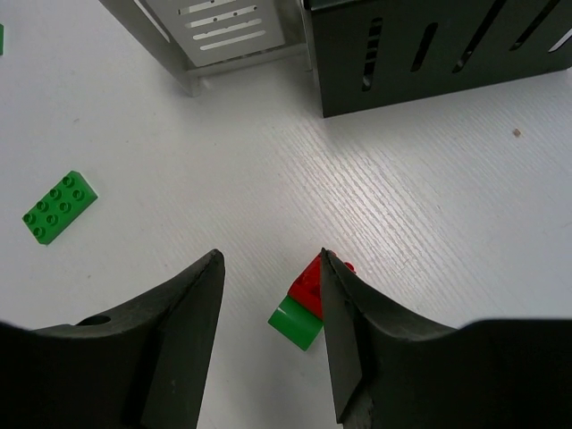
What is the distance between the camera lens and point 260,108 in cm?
29.8

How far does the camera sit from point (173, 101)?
1.019 feet

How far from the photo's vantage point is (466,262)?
0.260m

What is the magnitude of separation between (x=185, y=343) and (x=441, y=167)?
0.241 m

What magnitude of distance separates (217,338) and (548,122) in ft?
1.001

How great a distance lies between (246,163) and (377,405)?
0.813 ft

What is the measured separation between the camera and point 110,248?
0.304 m

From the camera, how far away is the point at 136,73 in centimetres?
32.0

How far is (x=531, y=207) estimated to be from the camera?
0.257m

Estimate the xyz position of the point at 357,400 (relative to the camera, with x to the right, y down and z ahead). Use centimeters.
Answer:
(1.6, 4.0, 7.7)

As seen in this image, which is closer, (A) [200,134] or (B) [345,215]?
(B) [345,215]

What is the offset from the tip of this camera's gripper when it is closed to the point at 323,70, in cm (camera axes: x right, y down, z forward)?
(2.9, -10.8, 6.3)

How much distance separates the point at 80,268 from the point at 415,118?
0.311 m

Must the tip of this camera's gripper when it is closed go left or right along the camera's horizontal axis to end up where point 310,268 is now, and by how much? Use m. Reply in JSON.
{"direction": "right", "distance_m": 0.023}

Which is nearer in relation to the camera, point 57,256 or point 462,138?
point 462,138

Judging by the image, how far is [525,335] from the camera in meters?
0.033

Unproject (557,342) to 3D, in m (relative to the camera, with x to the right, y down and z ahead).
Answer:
(0.026, 0.012, 0.033)

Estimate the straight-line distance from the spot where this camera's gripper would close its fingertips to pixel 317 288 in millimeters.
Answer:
87

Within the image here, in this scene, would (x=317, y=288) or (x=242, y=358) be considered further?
(x=242, y=358)

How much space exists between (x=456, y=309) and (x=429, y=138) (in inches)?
5.21

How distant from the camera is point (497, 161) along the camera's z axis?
26.4 centimetres

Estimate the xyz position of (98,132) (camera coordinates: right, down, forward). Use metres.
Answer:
(-0.172, -0.080, 0.319)

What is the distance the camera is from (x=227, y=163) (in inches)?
11.68

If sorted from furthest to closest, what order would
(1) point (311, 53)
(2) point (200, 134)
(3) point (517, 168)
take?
1. (2) point (200, 134)
2. (3) point (517, 168)
3. (1) point (311, 53)

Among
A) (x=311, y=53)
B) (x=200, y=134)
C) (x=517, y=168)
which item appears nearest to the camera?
(x=311, y=53)

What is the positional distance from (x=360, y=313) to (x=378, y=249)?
0.639ft

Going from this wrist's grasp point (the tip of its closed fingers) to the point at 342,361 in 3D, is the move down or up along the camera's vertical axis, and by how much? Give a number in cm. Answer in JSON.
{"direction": "down", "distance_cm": 2.1}
